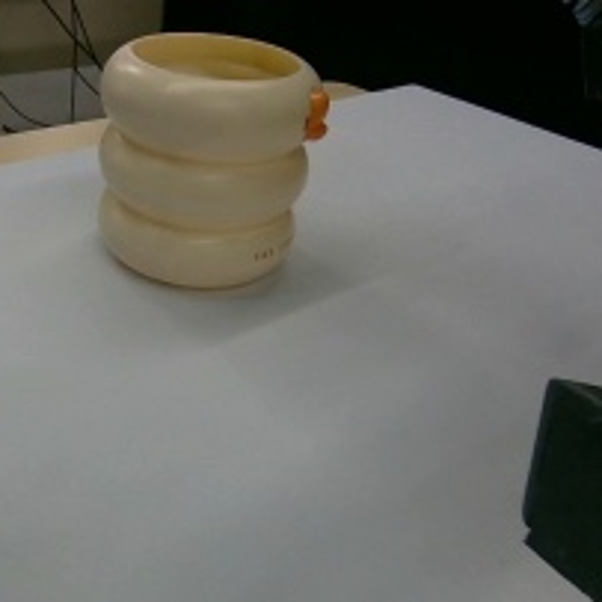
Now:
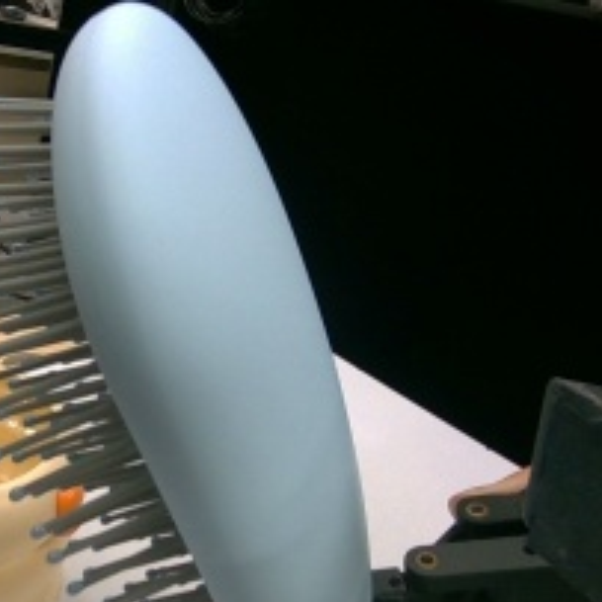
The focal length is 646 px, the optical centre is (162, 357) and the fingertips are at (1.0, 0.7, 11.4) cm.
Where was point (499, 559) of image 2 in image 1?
out of view
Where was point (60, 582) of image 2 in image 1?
[302, 208]
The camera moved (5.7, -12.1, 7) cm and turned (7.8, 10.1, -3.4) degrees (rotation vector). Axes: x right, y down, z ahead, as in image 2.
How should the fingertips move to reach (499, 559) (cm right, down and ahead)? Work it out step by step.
Match in image 1: out of view, so can't triangulate
Depth ≈ 15.1 cm
Right of the camera = (x − centre x) × depth ÷ focal length = (499 − 162) × 15.1 ÷ 646 = 7.9 cm
Down from the camera = (y − centre y) × depth ÷ focal length = (559 − 357) × 15.1 ÷ 646 = 4.7 cm
From the fingertips = (right, down, depth) − fingertips = (7.9, 4.7, 15.1) − (1.0, 0.7, 11.4) = (6.9, 4.0, 3.7) cm
Would closing now pinch that exact spot? no
